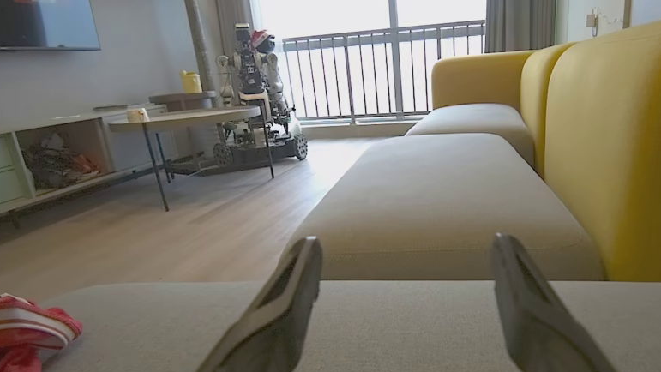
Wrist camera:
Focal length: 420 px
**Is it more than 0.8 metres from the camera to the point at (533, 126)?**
Yes.

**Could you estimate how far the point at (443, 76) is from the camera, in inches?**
Somewhere near 115.4 inches.

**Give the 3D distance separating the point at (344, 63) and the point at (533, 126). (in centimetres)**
Best guess: 276.3 centimetres.

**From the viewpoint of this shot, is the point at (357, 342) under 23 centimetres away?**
No.

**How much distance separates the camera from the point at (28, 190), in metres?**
The camera is 2.297 metres from the point at (28, 190).

